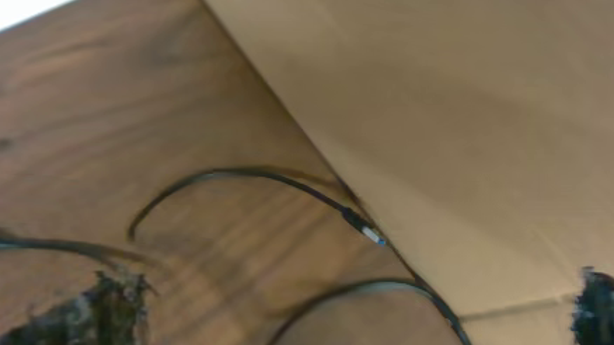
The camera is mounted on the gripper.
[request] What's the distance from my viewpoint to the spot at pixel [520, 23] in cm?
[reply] 11.9 cm
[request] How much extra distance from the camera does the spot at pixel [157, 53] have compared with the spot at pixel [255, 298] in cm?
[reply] 7.0 cm
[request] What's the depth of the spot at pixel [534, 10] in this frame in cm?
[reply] 11.2 cm
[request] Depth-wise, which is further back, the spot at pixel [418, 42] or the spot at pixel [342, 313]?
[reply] The spot at pixel [342, 313]
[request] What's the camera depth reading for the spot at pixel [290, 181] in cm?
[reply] 35.9 cm
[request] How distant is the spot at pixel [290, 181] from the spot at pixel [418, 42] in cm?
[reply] 20.7 cm
